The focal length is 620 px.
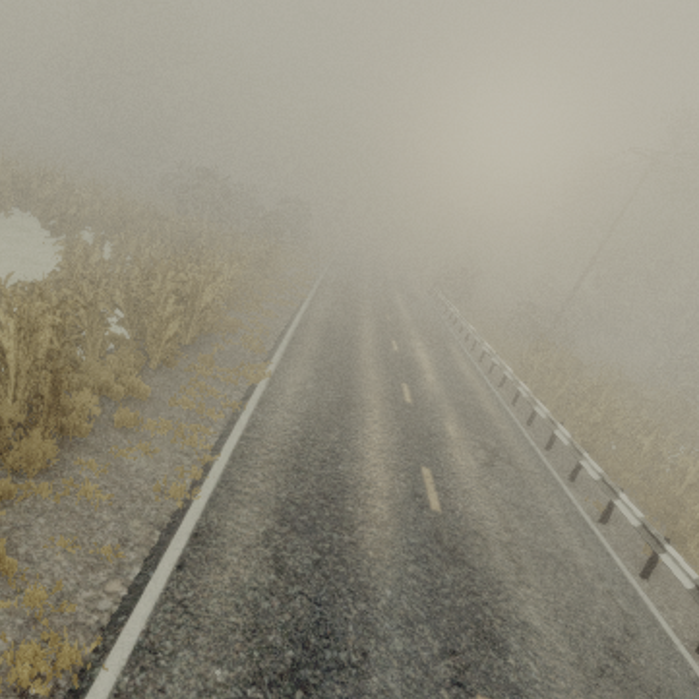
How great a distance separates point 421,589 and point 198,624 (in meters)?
3.24

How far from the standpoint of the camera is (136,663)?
542cm

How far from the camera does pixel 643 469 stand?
19652 mm

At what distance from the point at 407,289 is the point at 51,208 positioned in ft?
85.3

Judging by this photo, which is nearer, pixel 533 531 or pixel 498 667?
pixel 498 667

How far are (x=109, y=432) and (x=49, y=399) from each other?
145cm

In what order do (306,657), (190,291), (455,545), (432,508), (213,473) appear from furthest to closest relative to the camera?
(190,291)
(432,508)
(455,545)
(213,473)
(306,657)

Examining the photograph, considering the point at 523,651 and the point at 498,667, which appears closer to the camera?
the point at 498,667

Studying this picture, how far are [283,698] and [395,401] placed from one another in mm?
10728

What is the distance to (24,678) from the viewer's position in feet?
15.8

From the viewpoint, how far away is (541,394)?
23350mm

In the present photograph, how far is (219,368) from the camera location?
46.9 ft

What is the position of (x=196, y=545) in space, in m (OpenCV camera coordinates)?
(-1.90, 2.38, 7.40)

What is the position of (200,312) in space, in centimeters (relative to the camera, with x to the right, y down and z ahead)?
(-377, -92, 1495)

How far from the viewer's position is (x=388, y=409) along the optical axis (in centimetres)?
1526

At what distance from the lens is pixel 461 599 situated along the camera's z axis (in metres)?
8.46

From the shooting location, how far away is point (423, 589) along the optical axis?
8.31 m

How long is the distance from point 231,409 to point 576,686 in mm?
7208

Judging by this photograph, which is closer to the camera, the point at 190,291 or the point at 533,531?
the point at 533,531

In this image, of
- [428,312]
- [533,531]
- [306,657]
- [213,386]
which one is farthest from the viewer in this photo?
[428,312]

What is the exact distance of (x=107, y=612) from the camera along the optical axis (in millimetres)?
5995
